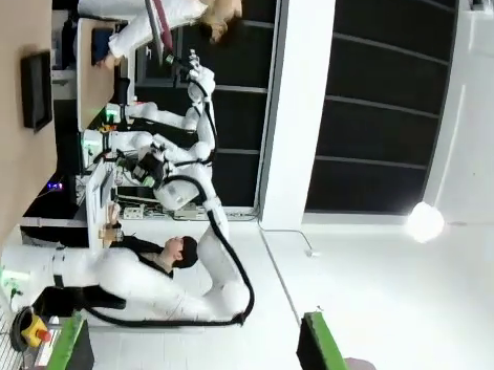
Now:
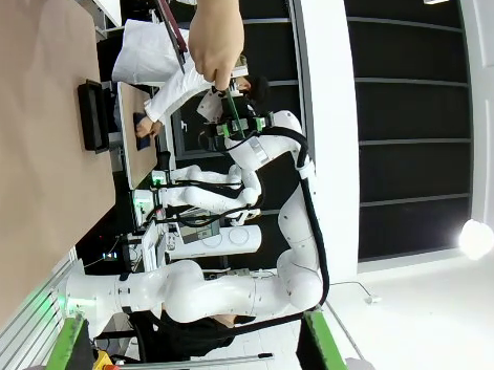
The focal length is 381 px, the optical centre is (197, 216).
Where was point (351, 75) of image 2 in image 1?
[331, 30]
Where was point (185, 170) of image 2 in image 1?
[141, 106]
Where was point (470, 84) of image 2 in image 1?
[451, 63]
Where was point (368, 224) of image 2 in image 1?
[320, 178]
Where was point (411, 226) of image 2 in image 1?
[363, 187]
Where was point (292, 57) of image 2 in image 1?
[272, 1]
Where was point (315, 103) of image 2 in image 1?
[287, 50]
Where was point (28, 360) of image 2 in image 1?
out of view
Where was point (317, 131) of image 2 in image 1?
[285, 79]
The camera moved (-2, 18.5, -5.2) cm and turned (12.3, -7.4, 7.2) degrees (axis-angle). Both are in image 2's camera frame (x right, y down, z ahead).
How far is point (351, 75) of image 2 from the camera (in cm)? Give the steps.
Same point in image 1: (331, 30)
Lens distortion: too large to triangulate
Depth by eye: about 453.6 cm
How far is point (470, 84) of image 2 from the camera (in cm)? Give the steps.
Same point in image 1: (451, 63)
Lens distortion: too large to triangulate
Depth by eye: about 456.2 cm
